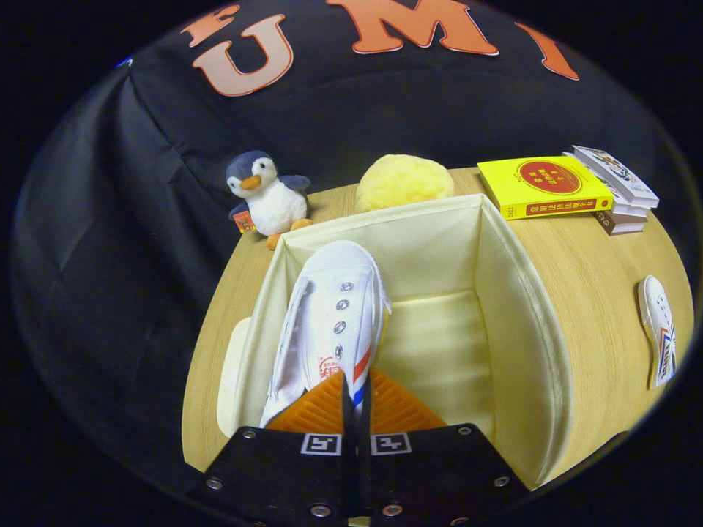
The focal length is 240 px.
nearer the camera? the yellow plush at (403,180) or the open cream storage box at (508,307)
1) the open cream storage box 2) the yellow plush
1) the open cream storage box
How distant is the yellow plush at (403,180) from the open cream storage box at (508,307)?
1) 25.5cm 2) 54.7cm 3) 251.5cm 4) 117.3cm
1) 25.5cm
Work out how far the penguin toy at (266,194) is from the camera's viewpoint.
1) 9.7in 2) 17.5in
2) 17.5in
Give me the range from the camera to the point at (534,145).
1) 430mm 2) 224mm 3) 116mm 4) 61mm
1) 430mm
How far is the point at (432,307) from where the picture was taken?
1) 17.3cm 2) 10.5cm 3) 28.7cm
3) 28.7cm
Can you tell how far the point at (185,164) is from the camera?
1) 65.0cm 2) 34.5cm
1) 65.0cm
